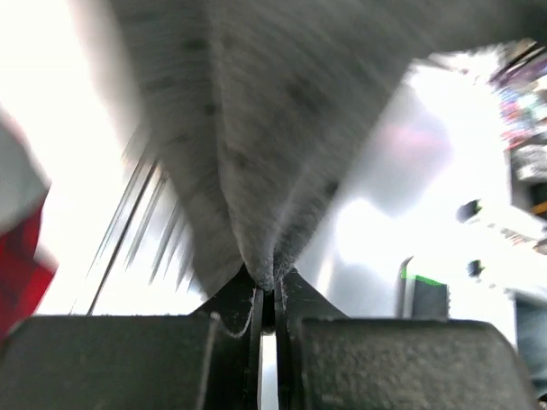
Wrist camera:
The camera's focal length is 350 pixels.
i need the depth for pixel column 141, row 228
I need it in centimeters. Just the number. 41.7
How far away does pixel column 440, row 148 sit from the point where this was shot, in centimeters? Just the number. 64.7
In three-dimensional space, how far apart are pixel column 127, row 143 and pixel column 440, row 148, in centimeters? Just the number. 53.4
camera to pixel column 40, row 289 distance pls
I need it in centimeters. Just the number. 36.2
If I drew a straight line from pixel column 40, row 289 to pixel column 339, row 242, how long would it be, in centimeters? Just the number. 37.0
